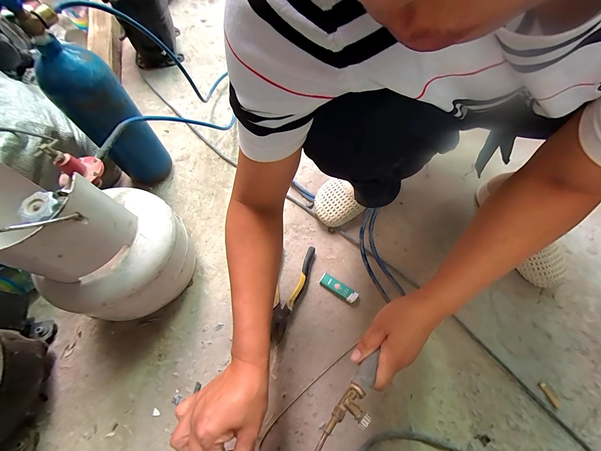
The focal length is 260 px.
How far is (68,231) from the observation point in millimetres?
285

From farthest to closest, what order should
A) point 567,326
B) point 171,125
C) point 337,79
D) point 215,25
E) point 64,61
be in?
point 215,25 → point 171,125 → point 567,326 → point 64,61 → point 337,79

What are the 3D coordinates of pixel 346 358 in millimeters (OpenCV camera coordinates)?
(85, 243, 471)

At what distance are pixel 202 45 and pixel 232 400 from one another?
1.013m

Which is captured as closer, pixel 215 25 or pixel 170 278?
pixel 170 278

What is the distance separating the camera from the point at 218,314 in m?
0.497

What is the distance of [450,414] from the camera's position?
445 mm

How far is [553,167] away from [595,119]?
0.060 metres

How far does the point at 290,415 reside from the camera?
43.4cm

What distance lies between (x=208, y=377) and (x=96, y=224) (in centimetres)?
31.5

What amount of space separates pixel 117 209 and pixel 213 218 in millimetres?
248

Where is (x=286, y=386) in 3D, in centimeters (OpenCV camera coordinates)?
(-2.5, 28.2, 45.1)

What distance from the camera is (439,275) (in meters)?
0.318

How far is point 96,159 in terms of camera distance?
0.366 metres

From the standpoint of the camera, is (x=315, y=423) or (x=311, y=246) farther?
(x=311, y=246)

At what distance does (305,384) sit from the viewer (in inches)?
17.84

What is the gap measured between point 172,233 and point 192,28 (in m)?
0.869

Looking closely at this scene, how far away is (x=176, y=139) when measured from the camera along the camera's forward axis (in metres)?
0.698

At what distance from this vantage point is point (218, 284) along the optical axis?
0.525 meters

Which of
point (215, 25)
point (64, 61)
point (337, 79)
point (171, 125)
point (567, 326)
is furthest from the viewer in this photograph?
point (215, 25)

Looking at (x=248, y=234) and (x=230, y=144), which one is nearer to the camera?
(x=248, y=234)

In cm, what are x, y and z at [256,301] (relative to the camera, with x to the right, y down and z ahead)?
(-5.6, 9.6, 32.5)

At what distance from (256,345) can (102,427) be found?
344mm
